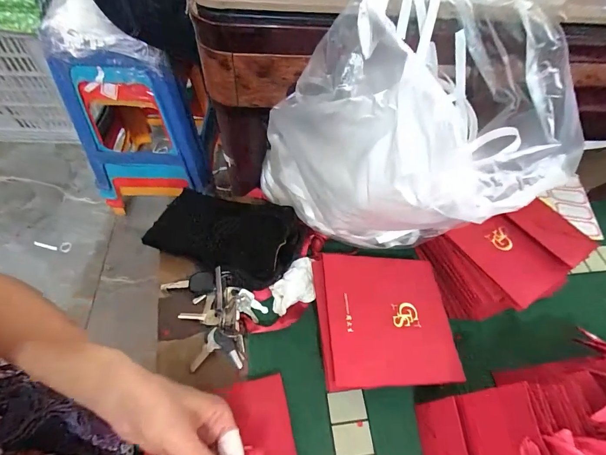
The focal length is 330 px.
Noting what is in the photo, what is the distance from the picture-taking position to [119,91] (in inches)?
30.21

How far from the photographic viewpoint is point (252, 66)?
0.354 metres

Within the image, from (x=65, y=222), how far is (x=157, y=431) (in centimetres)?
103.9

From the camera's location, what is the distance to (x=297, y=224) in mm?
458

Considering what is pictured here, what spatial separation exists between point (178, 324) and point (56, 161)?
42.42 inches

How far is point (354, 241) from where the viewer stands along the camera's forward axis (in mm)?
387

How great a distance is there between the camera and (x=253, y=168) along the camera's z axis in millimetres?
1088

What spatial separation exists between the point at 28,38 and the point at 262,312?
1.077 metres

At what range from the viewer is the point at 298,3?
321 millimetres

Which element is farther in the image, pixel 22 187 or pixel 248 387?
pixel 22 187

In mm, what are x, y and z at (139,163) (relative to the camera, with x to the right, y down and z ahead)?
(-446, -175, 899)

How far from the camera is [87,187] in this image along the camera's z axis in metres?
1.103

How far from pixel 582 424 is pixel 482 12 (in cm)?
37.9

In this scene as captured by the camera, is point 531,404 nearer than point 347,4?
Yes

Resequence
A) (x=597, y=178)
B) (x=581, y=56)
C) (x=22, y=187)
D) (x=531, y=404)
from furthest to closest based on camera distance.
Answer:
(x=22, y=187)
(x=597, y=178)
(x=581, y=56)
(x=531, y=404)

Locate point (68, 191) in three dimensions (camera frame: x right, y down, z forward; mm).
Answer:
(-784, -121, 1102)

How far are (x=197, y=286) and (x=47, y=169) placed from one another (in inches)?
42.10

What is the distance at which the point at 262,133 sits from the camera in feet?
3.269

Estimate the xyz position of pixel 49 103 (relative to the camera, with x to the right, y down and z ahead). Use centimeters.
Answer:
(-85.2, -41.7, 110.7)

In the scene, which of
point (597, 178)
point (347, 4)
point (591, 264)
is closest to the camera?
point (347, 4)

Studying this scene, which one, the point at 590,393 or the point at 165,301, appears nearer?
the point at 590,393

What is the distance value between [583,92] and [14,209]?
1.458 m

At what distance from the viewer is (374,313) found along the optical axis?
1.190 ft
